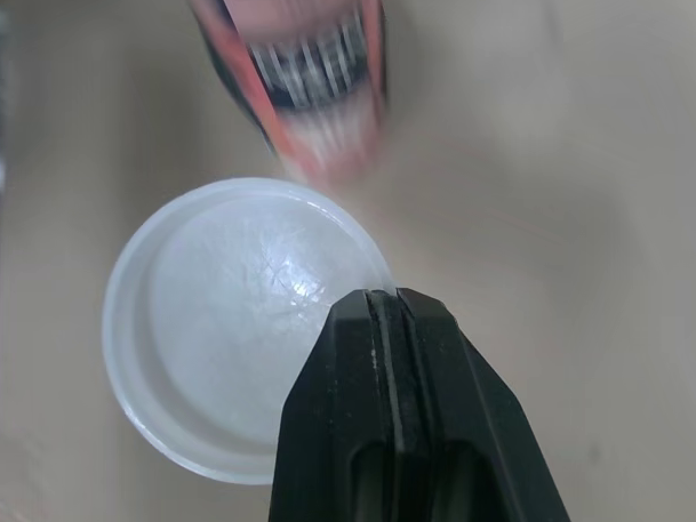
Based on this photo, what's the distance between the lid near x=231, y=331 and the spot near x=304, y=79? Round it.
approx 9 cm
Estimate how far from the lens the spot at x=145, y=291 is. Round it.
Around 11 cm.
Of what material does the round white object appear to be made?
The round white object appears to be made of plastic.
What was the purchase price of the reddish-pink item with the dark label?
The price of that item cannot be determined from the photo.
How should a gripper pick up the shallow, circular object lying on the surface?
It should grasp the object gently by its raised rim, with one jaw on either side of the edge.
